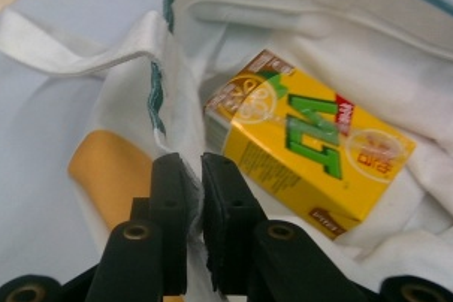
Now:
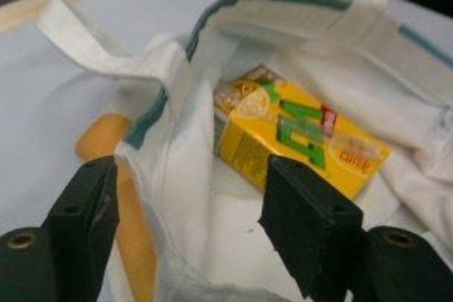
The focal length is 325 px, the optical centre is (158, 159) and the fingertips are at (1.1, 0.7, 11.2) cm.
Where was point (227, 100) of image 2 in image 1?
[228, 103]
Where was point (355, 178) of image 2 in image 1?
[375, 185]
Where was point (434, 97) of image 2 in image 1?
out of view
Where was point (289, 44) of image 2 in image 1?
[281, 23]
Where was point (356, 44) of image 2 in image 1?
[355, 10]
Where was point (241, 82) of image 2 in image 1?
[242, 77]
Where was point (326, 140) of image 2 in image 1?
[342, 139]
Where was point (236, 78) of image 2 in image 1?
[236, 73]
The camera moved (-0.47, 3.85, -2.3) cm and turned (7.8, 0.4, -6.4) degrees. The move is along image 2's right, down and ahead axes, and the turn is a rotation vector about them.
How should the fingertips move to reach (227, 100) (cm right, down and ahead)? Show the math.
Match in image 1: (228, 103)
Lens distortion: small
Corrected for the turn = (228, 103) rotated by (-7.8, -0.4, 6.4) degrees = (228, 156)
Parallax in y = 156 - 100 = 56 px
Pixels from centre = 156 - 159 = -3 px
Depth = (focal length * move down - pixels from centre * move ahead) / parallax = (325 * 3.85 - (-3) * (-2.3)) / 56 = (1251.25 - 6.9) / 56 = 1244.35 / 56 = 22.2 cm
Right of the camera = (x - centre x) * depth / focal length = (227 - 158) * 22.2 / 325 = 4.7 cm
Down from the camera = (y - centre y) * depth / focal length = (100 - 159) * 22.2 / 325 = -4.0 cm
Offset = (right, down, depth) - fingertips = (4.7, -4.0, 22.2) - (1.1, 0.7, 11.2) = (3.6, -4.7, 11.0) cm
Between the fingers? no
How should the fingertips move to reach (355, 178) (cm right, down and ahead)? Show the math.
Match in image 1: (375, 185)
Lens distortion: small
Corrected for the turn = (375, 185) rotated by (-7.8, -0.4, 6.4) degrees = (370, 255)
Parallax in y = 255 - 178 = 77 px
Pixels from centre = 255 - 159 = 96 px
Depth = (focal length * move down - pixels from centre * move ahead) / parallax = (325 * 3.85 - 96 * (-2.3)) / 77 = (1251.25 - (-220.8)) / 77 = 1472.05 / 77 = 19.1 cm
Right of the camera = (x - centre x) * depth / focal length = (355 - 158) * 19.1 / 325 = 11.6 cm
Down from the camera = (y - centre y) * depth / focal length = (178 - 159) * 19.1 / 325 = 1.1 cm
Offset = (right, down, depth) - fingertips = (11.6, 1.1, 19.1) - (1.1, 0.7, 11.2) = (10.5, 0.4, 7.9) cm
Between the fingers? no
